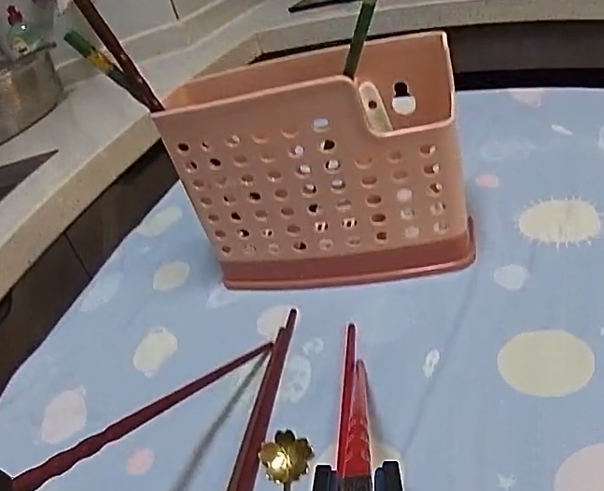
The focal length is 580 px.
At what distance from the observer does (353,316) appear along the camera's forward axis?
365mm

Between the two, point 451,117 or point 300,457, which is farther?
point 451,117

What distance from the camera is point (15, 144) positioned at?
87.0cm

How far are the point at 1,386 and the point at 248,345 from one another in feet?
0.991

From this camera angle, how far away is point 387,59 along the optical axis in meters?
0.357

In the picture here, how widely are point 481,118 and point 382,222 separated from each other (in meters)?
0.223

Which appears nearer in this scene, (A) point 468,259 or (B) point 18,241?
(A) point 468,259

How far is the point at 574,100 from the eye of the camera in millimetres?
495

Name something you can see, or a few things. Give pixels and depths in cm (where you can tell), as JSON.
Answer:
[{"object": "pink holder", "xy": [319, 182], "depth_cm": 35.4}, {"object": "bright red chopstick", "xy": [352, 406]}]

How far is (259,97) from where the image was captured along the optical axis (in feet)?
1.063

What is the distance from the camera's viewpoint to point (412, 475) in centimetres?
25.9

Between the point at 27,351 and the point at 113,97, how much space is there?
46.4cm

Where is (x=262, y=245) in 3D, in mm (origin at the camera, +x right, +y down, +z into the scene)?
(-27, -1, 398)

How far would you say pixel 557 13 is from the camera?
0.732 m

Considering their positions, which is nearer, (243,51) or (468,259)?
(468,259)

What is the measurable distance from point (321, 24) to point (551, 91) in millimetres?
477

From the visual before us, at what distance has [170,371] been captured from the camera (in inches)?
14.59

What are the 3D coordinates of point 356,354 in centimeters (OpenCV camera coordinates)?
(3.2, 6.4, 33.5)
